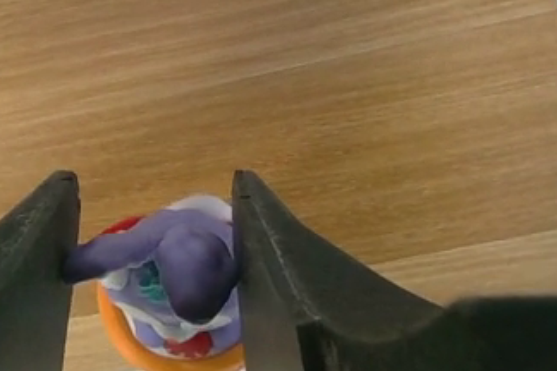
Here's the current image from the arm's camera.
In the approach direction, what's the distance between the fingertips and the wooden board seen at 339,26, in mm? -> Something like 105 mm.
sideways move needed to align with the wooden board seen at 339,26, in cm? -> Roughly 6.7 cm to the right.
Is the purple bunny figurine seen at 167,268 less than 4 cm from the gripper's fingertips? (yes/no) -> Yes.
